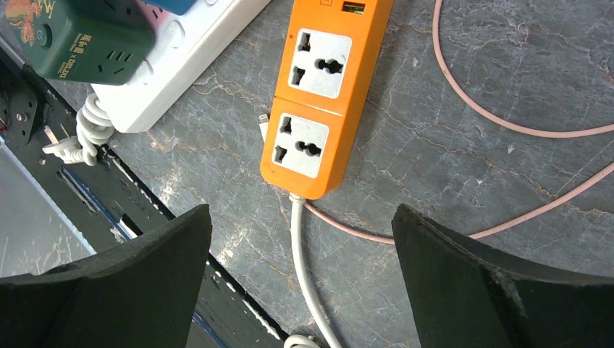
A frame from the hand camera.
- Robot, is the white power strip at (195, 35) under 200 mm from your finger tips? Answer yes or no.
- yes
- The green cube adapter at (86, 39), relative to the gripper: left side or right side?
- left
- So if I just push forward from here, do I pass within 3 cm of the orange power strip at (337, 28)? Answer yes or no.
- no
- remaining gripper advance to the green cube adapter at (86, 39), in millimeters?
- 102 mm
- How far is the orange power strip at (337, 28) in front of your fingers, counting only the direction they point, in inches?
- 4 in
